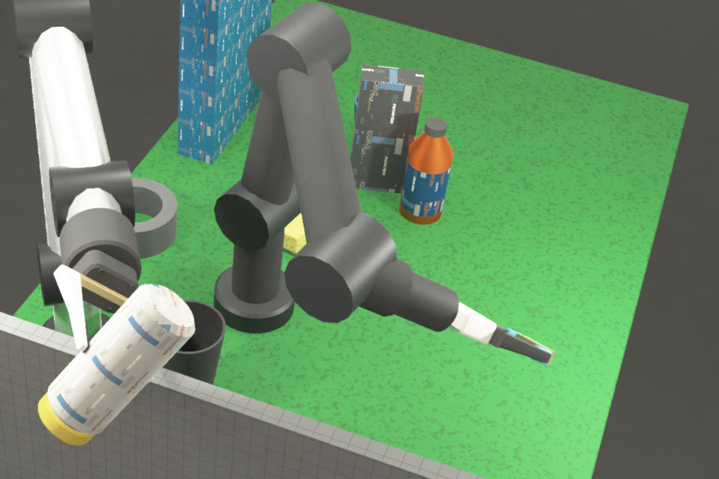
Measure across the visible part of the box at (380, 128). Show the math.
Real size ≈ 8.7 cm
Opposite edges: (354, 125), (415, 133)
Size in the image = sqrt((415 - 354)^2 + (133 - 125)^2) = 62 px
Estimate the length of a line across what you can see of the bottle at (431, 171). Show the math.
Real size ≈ 6.1 cm
Opposite edges: (406, 167), (449, 174)
Size in the image = sqrt((449 - 406)^2 + (174 - 167)^2) = 44 px
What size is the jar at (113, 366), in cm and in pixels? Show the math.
Real size ≈ 16.2 cm
Opposite edges: (51, 432), (179, 297)
Size in the image = sqrt((179 - 51)^2 + (432 - 297)^2) = 186 px
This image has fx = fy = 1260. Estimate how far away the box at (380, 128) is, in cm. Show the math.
Distance from the camera = focal length * real size / size in the image = 1260 * 8.7 / 62 = 176.8 cm
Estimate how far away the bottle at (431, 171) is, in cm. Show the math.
Distance from the camera = focal length * real size / size in the image = 1260 * 6.1 / 44 = 174.7 cm
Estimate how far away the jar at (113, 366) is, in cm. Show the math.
Distance from the camera = focal length * real size / size in the image = 1260 * 16.2 / 186 = 109.7 cm
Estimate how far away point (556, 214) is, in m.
1.856
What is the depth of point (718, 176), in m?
3.291
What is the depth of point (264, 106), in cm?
139.7
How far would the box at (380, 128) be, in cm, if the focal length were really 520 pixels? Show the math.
Distance from the camera = focal length * real size / size in the image = 520 * 8.7 / 62 = 73.0 cm
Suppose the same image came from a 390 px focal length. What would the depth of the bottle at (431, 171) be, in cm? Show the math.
Distance from the camera = focal length * real size / size in the image = 390 * 6.1 / 44 = 54.1 cm
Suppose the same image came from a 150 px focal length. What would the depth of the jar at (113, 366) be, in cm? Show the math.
Distance from the camera = focal length * real size / size in the image = 150 * 16.2 / 186 = 13.1 cm
